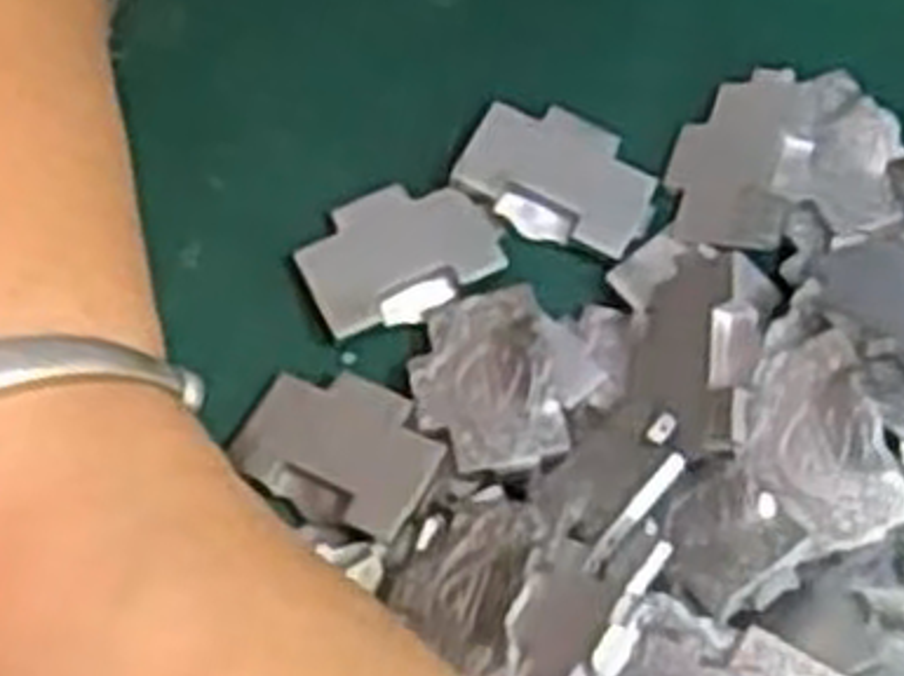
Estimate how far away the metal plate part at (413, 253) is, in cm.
32.2
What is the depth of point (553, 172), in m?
0.324
